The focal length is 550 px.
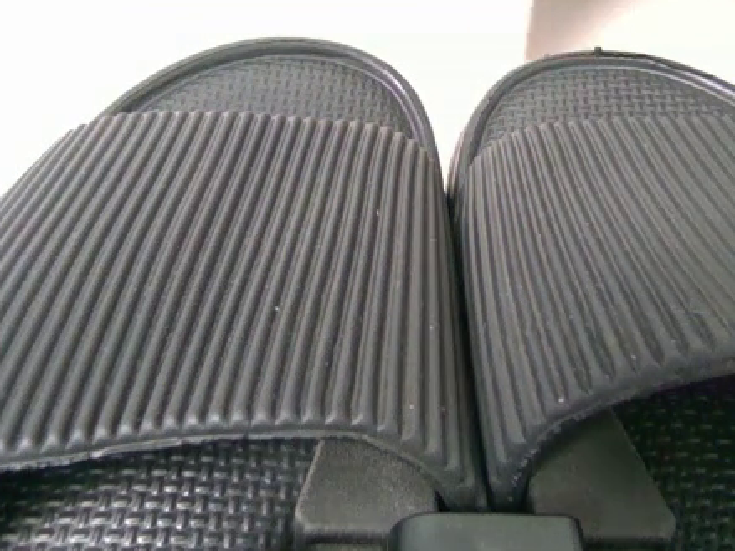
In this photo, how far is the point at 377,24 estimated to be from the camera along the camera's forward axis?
1.234ft

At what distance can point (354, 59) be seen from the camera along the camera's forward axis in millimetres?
140

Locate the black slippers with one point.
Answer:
[216, 267]

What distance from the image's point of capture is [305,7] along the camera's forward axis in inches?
15.55

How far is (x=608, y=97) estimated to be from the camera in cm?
13.3

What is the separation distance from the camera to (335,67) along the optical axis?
0.137 meters

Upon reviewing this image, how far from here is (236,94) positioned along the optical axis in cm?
12.5

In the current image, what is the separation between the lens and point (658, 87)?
135 mm

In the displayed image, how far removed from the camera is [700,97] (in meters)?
0.130
